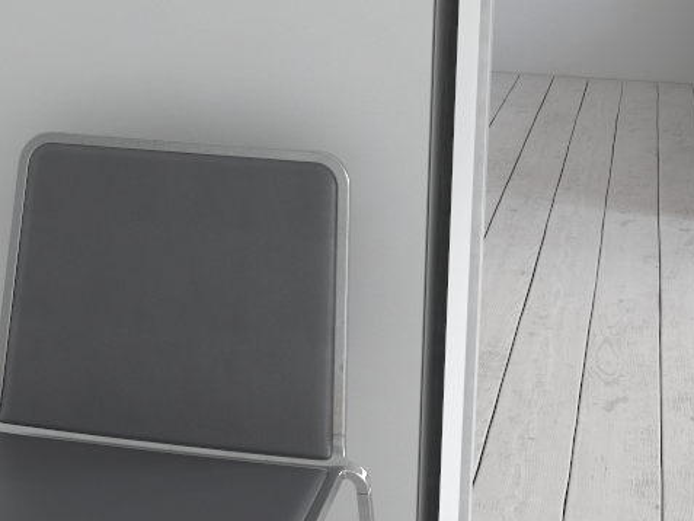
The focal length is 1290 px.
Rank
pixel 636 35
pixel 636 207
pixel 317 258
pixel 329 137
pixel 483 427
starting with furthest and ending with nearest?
1. pixel 636 35
2. pixel 636 207
3. pixel 483 427
4. pixel 329 137
5. pixel 317 258

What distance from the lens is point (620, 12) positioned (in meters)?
6.34

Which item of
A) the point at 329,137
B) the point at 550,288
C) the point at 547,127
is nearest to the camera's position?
the point at 329,137

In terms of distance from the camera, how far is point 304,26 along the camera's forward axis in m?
1.60

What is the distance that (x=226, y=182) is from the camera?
5.10ft

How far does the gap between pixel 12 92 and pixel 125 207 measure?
27 centimetres

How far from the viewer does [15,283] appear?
5.37ft

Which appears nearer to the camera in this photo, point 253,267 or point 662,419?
point 253,267

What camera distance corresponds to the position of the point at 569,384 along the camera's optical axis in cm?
286

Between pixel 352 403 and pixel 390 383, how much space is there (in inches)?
2.4

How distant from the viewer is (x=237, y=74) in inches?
64.7

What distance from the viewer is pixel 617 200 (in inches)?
169

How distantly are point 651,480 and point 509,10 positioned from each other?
4363 millimetres

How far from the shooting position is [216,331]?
1572mm

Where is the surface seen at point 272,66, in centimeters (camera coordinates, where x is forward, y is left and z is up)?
(163, 9, 25)

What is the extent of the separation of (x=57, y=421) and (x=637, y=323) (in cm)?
193

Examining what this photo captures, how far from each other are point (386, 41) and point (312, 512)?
57cm

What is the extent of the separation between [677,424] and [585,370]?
31 centimetres

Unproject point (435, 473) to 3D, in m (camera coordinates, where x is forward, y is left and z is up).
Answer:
(1.93, -0.13, -0.31)

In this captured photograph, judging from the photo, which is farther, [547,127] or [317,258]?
[547,127]

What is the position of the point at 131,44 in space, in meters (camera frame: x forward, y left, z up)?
(1.66, 0.28, 0.28)

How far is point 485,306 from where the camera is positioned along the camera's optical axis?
3317 mm

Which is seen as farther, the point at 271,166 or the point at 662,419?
the point at 662,419
